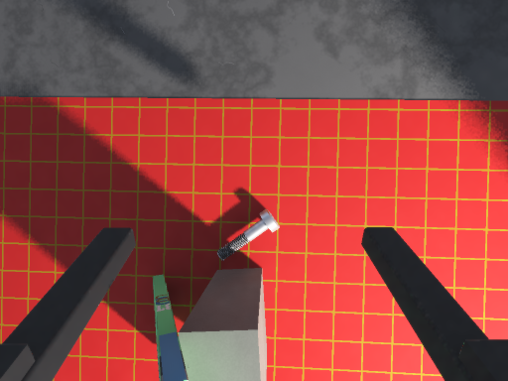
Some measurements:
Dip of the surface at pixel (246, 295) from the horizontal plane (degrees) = 90
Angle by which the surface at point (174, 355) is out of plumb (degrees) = 0
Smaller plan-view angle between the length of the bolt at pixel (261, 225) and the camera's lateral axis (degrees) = 36
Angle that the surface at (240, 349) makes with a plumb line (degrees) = 90
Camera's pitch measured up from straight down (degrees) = 3
